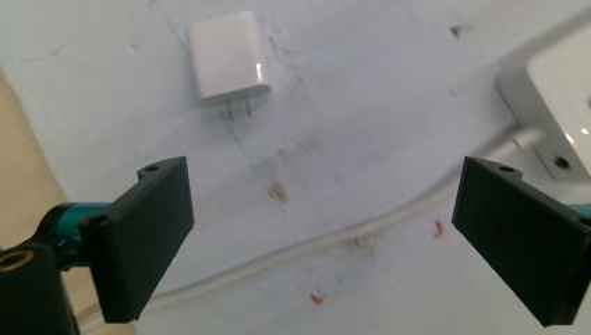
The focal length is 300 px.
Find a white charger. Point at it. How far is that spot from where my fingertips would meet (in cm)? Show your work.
Where the fingertips would meet: pixel (321, 187), depth ≈ 11.4 cm
White charger: pixel (225, 38), depth ≈ 19.1 cm
Forward = object depth - fingertip depth = 19.1 - 11.4 = 7.7 cm
Right of the fingertips ≈ -5.4 cm
Down from the fingertips ≈ -8.9 cm
Distance = sqrt(forward^2 + right^2 + down^2) = sqrt(7.7^2 + (-5.4)^2 + (-8.9)^2) = 12.9 cm
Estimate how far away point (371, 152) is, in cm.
21.1
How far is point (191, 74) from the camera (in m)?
0.22
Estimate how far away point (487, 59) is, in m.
0.21
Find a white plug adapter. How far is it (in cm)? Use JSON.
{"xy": [544, 87], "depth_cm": 17.4}
